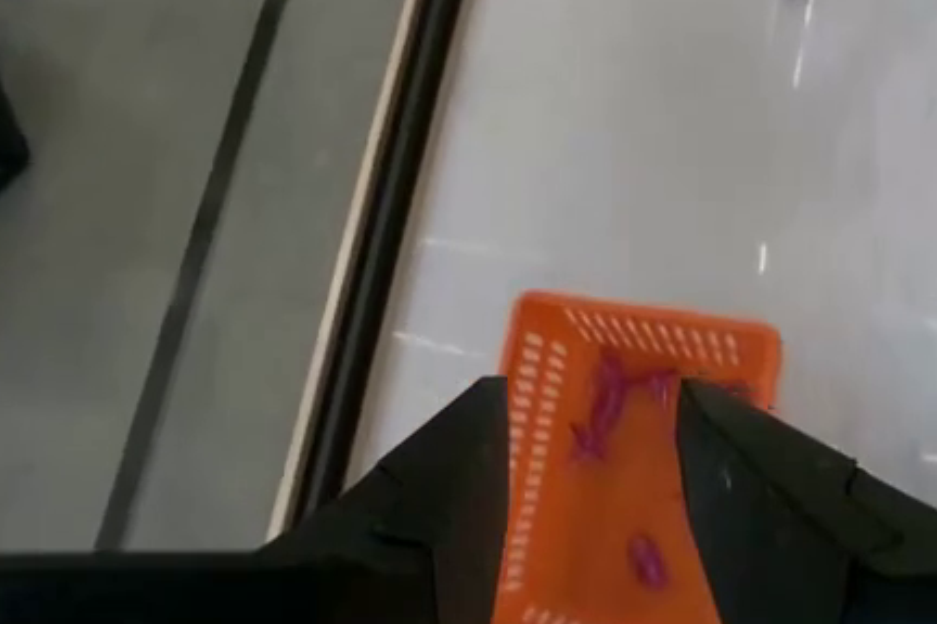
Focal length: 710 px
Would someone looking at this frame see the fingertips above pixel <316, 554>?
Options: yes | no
yes
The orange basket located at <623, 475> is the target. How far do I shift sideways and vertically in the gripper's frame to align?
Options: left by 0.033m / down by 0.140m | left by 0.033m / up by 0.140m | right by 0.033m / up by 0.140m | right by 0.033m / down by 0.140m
right by 0.033m / down by 0.140m
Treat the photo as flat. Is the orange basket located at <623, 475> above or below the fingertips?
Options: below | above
below
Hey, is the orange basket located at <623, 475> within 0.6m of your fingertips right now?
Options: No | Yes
Yes
